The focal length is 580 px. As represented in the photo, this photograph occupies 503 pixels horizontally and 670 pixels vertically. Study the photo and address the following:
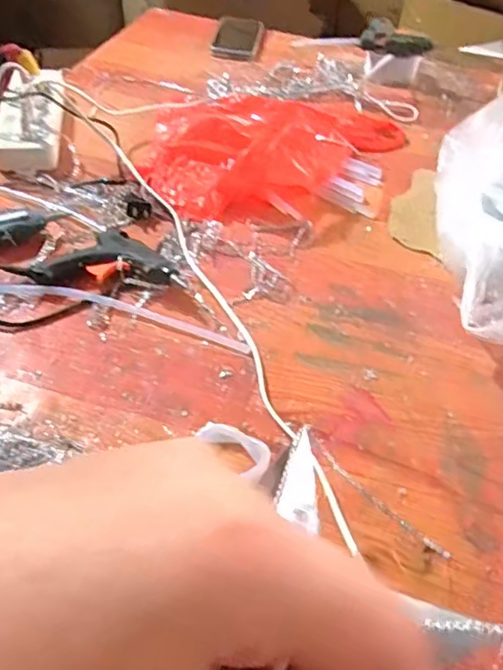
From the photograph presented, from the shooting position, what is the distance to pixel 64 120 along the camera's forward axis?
818 mm

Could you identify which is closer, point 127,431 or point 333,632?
point 333,632

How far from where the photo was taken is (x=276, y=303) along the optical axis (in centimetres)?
58.1

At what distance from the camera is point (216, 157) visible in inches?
29.51

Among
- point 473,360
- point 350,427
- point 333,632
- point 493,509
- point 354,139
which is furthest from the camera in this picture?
point 354,139

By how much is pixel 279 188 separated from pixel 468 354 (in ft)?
1.028

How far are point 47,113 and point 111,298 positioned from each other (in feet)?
1.213

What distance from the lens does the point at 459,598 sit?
0.377m

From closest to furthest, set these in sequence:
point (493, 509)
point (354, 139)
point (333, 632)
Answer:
point (333, 632)
point (493, 509)
point (354, 139)

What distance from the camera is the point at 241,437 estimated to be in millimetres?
451

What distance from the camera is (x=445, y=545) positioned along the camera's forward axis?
1.318 feet

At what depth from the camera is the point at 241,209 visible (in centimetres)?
69.7

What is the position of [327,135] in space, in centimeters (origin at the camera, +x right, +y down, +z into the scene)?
(10.6, -27.8, 81.5)

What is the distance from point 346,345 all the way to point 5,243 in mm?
370

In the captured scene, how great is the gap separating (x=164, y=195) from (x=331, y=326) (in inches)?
10.55

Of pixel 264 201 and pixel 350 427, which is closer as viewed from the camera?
pixel 350 427

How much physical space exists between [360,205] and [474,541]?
434 mm

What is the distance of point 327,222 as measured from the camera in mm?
683

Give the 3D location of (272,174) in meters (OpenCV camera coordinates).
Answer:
(0.026, -0.194, 0.709)

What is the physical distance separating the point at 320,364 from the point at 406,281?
0.162 m

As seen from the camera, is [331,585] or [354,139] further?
[354,139]

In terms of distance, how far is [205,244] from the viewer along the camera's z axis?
637 mm

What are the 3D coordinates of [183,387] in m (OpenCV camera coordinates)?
(-0.059, 0.045, 0.502)
